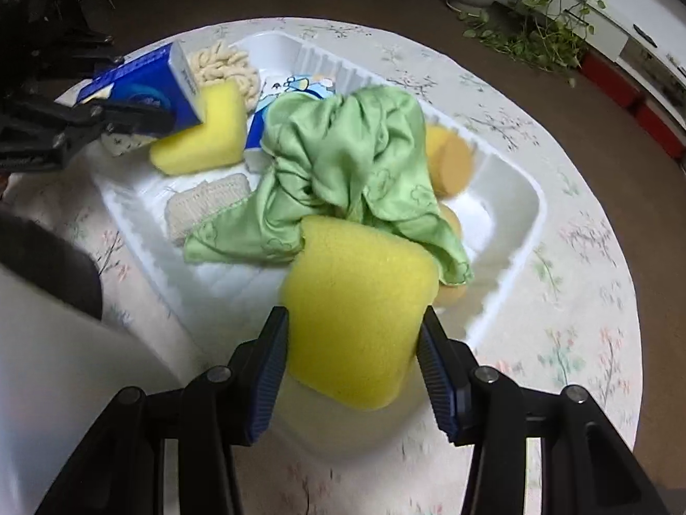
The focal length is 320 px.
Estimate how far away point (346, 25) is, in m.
0.297
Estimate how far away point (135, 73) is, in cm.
12.2
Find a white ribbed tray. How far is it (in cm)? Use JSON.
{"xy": [516, 186], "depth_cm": 18.0}
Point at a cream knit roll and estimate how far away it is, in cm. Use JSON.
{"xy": [205, 201], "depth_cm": 17.8}
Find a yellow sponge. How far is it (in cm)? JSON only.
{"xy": [358, 310], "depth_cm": 11.0}
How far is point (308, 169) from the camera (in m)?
0.135
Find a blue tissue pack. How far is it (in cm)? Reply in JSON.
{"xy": [153, 92], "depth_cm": 13.4}
